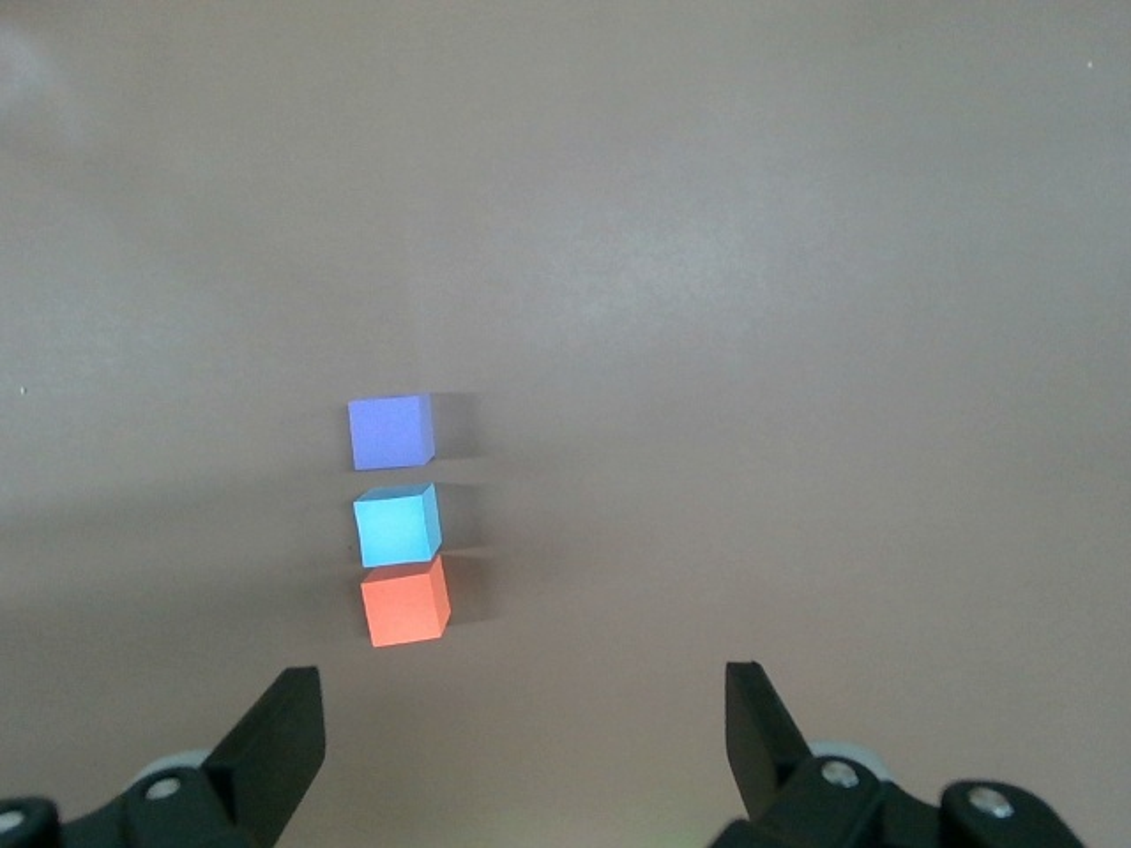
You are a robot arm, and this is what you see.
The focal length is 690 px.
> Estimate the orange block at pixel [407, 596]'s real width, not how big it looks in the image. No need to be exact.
Around 0.07 meters, I'd say.
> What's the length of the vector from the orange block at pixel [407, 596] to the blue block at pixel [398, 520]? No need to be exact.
Looks like 0.07 meters.
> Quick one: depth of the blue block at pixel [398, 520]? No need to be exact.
Roughly 0.61 meters from the viewpoint.
